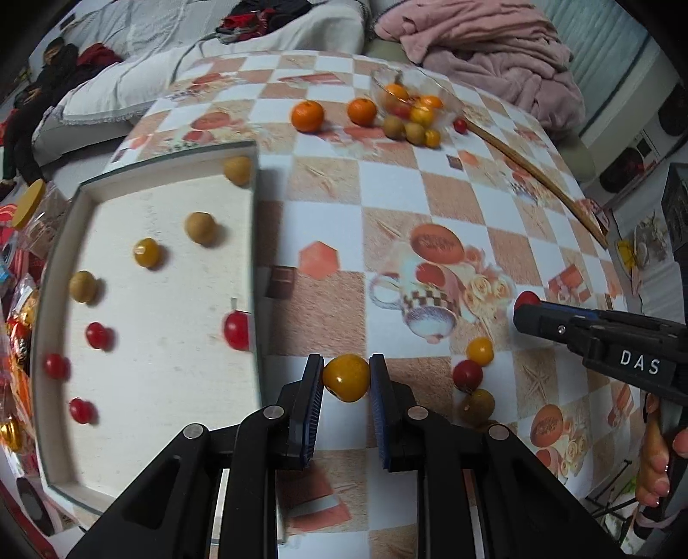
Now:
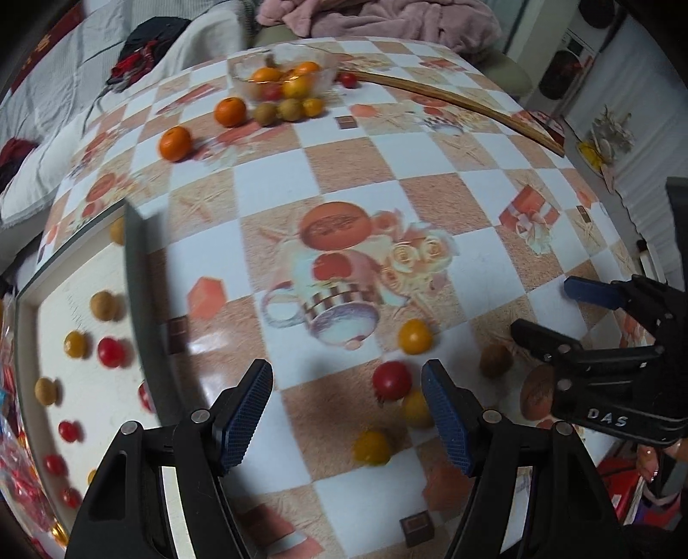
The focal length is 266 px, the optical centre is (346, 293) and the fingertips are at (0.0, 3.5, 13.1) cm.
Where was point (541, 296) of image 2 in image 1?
[562, 352]
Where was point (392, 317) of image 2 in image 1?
[464, 329]
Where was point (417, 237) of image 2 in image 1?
[492, 275]
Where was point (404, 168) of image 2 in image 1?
[492, 219]
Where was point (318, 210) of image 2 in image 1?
[427, 227]
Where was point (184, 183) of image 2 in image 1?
[309, 154]
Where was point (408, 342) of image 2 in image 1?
[477, 352]
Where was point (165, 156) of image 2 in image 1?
[294, 122]
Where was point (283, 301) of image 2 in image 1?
[388, 287]
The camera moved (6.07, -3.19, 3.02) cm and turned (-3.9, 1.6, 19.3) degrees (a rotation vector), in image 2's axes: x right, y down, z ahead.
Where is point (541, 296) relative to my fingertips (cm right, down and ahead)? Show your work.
Match in image 1: (562, 352)
Lens distortion: too large to triangulate
Estimated depth ~ 18.0 cm
Right of the camera ~ 16.4 cm
Down from the camera ~ 0.3 cm
From the fingertips = (right, down, depth) - fingertips = (16.4, 0.3, 18.0) - (0.0, 3.5, 13.1) = (16.4, -3.2, 4.9) cm
Between the fingers? no
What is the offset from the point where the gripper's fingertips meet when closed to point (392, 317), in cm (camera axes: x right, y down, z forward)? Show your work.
Match in image 1: (464, 329)
Lens distortion: too large to triangulate
Estimated depth ~ 16.7 cm
Right of the camera = (x - centre x) * depth / focal length = (392 - 346) * 16.7 / 266 = 2.9 cm
Down from the camera = (y - centre y) * depth / focal length = (317 - 293) * 16.7 / 266 = 1.5 cm
From the fingertips = (right, down, depth) - fingertips = (2.9, 1.5, 16.7) - (0.0, 3.5, 13.1) = (2.9, -2.0, 3.6) cm
Between the fingers? no
